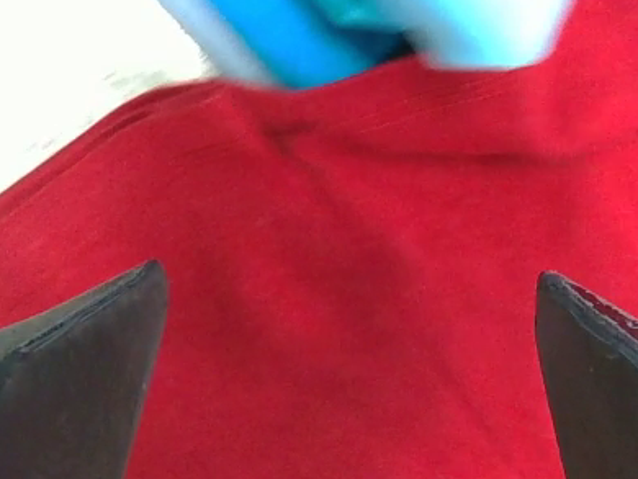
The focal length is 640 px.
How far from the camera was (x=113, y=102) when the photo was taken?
0.208 m

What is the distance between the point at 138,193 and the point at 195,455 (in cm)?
9.9

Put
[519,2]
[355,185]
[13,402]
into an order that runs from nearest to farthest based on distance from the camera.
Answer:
[13,402] < [519,2] < [355,185]

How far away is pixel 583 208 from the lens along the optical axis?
263mm

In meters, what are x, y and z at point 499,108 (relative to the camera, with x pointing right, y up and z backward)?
(0.055, 0.040, -0.190)

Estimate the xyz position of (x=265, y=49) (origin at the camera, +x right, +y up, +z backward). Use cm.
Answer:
(-1.5, 5.5, -18.3)

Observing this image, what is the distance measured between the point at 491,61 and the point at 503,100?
0.161 feet

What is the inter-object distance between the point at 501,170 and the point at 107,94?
5.75 inches

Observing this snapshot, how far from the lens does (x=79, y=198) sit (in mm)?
212

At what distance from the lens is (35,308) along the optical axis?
21.6 centimetres

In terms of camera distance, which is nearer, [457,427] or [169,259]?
[169,259]

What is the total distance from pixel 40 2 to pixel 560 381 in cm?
18.0

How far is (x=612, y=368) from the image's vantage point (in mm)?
97

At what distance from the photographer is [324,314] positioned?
0.244 m

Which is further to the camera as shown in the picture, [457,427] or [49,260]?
[457,427]

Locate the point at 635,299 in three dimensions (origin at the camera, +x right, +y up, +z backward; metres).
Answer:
(0.145, -0.028, -0.283)

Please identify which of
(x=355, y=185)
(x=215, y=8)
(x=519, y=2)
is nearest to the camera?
(x=519, y=2)

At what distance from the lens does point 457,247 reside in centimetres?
25.2

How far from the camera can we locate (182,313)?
0.753ft

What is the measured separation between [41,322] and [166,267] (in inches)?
4.46

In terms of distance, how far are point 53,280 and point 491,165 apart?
0.531 ft

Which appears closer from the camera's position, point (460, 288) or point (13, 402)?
point (13, 402)

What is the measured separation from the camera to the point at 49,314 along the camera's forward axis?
11.6cm
